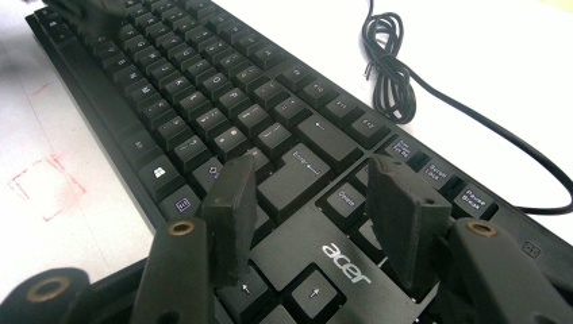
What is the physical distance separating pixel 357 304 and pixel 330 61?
17.2 cm

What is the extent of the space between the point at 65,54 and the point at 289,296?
0.746 ft

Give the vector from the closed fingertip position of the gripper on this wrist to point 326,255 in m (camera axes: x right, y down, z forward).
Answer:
(0.008, 0.031, 0.011)

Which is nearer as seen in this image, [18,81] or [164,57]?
[164,57]

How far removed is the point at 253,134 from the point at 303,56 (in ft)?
0.324

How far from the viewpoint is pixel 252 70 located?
0.187 m

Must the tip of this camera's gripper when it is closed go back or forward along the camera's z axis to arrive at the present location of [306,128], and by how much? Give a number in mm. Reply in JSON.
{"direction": "forward", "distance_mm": 44}

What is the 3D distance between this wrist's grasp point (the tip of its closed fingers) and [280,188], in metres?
0.028

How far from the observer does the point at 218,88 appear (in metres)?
0.178

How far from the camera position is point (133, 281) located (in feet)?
0.210

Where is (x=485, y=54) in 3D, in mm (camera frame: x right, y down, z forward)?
(154, -83, 223)

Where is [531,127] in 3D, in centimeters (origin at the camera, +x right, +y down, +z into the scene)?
(15.4, -2.2, 18.2)

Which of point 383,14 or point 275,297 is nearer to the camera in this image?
point 275,297

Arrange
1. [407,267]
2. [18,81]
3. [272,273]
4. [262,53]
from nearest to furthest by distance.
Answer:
1. [407,267]
2. [272,273]
3. [262,53]
4. [18,81]

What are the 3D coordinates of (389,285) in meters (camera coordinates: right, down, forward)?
(0.041, 0.049, 0.115)

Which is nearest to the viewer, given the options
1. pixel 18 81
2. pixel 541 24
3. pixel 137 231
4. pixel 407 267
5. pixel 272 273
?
pixel 407 267

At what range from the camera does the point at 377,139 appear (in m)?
0.153

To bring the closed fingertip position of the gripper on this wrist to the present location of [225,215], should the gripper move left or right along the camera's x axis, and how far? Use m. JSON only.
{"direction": "left", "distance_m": 0.024}

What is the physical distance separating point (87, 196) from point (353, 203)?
0.471 feet

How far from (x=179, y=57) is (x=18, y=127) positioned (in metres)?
0.116

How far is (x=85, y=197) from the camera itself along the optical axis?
0.528ft

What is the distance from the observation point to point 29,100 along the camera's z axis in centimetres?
20.8

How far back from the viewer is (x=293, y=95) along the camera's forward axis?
17.6cm

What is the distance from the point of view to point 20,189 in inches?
6.51

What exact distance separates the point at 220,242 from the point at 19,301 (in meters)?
0.038

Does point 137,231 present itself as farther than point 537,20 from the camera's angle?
No

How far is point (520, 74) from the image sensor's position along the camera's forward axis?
0.210 metres
